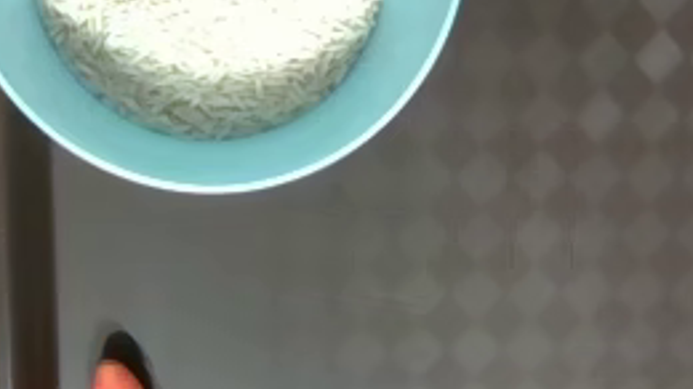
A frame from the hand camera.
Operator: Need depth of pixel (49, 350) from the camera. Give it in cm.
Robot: 24.6 cm.
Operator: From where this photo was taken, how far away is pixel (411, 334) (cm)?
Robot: 26.6 cm.
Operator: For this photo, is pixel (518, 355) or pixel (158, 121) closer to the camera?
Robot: Pixel (158, 121).
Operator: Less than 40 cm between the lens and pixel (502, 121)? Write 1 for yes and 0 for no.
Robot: 1
